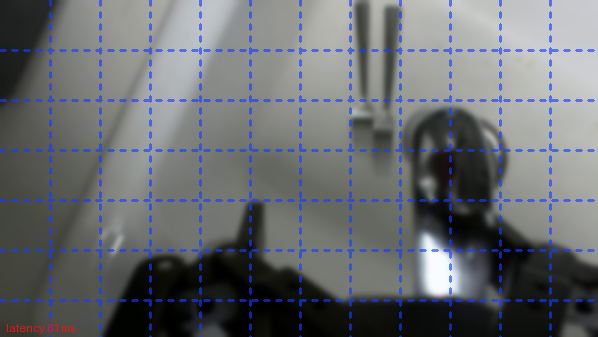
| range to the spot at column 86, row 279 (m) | 0.29 |
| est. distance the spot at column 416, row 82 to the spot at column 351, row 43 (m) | 0.09 |
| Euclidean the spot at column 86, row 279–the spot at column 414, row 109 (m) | 0.39 |
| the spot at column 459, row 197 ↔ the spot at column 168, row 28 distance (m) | 0.24 |
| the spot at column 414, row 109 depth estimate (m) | 0.46 |
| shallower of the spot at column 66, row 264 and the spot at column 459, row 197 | spot at column 459, row 197 |
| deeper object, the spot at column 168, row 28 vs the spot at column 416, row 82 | spot at column 416, row 82 |
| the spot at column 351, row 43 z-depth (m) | 0.45 |
